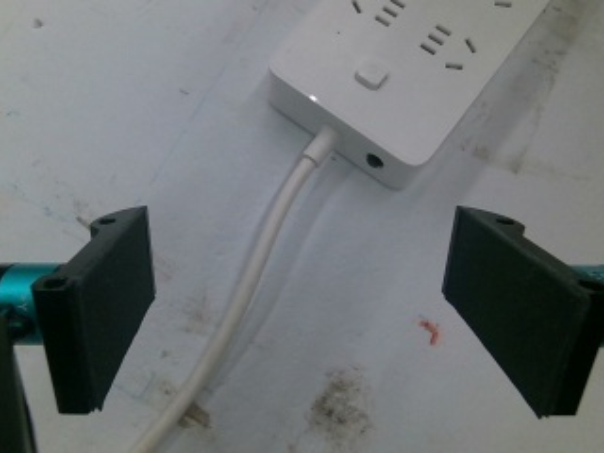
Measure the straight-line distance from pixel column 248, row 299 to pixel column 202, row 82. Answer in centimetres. 12.0cm
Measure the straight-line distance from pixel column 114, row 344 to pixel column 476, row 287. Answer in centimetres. 8.3cm
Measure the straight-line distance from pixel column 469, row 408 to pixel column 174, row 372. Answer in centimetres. 13.1cm
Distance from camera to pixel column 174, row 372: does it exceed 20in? Nope
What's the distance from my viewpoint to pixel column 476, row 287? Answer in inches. 4.0in
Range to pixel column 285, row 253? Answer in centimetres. 19.8cm
